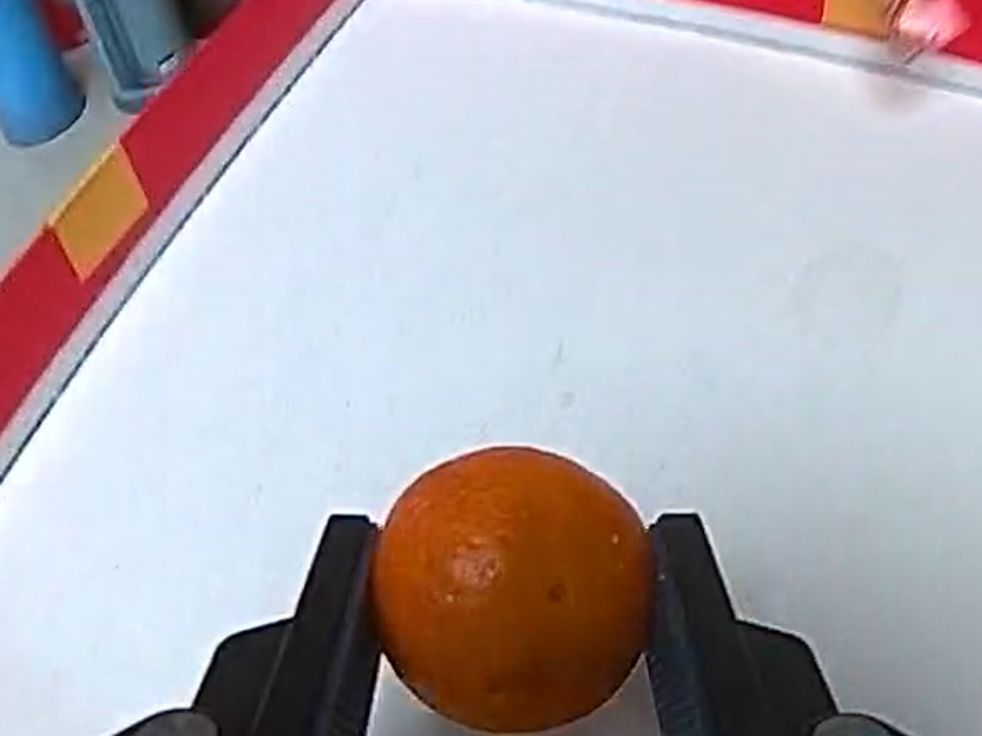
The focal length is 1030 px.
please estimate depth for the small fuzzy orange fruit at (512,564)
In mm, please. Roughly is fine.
Estimated at 102 mm.
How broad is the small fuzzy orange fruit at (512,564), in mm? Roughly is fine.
Something like 30 mm.
